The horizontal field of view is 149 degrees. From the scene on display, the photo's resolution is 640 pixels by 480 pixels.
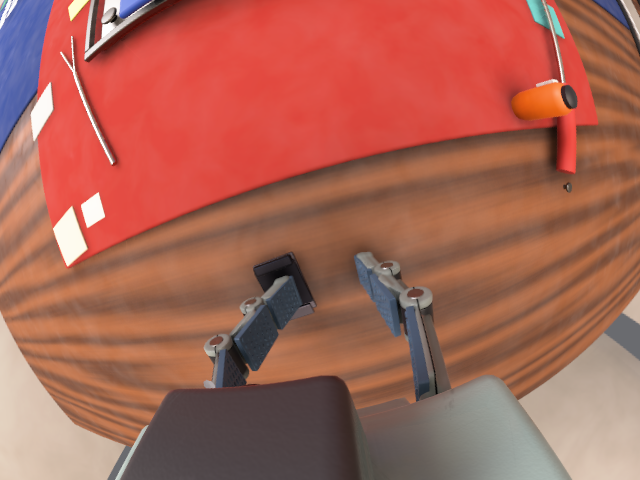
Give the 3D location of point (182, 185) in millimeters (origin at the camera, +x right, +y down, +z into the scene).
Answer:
(-102, -40, 161)

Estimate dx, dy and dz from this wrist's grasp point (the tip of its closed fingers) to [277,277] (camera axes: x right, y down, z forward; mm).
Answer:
(-31, -7, 12)

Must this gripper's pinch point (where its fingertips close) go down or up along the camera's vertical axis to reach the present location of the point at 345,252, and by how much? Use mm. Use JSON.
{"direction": "up", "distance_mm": 26}

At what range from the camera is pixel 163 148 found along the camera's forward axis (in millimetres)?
153

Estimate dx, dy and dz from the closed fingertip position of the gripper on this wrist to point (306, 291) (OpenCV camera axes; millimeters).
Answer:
(-10, 4, 17)

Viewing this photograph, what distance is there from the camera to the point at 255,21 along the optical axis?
0.129 meters

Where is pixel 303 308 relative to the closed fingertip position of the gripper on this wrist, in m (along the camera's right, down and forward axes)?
(-0.013, 0.018, 0.019)

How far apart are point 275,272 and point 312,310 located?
0.043 m

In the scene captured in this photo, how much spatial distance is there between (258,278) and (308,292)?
0.040 meters

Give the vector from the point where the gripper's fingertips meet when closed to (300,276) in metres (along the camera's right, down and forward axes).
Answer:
(-0.014, -0.008, 0.012)

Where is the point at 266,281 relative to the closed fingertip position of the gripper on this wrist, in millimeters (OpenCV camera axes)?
(-40, -4, 13)

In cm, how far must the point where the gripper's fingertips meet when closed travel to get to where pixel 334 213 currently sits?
5.6

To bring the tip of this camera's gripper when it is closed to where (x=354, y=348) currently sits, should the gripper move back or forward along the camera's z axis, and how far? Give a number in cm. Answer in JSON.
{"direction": "forward", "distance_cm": 3.7}

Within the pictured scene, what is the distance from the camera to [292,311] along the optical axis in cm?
16.9

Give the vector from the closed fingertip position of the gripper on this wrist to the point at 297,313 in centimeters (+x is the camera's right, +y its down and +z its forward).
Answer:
(-1.8, 2.3, 2.1)

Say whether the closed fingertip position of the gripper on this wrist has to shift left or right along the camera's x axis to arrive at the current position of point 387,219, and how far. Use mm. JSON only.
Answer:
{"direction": "right", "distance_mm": 50}

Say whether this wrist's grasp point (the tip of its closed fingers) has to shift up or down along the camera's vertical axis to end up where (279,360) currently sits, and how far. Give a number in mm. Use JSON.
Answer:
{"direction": "down", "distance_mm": 77}

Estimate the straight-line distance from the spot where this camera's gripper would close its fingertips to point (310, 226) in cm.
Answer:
4.6

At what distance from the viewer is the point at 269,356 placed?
0.682 feet

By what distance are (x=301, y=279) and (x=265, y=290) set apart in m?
0.030
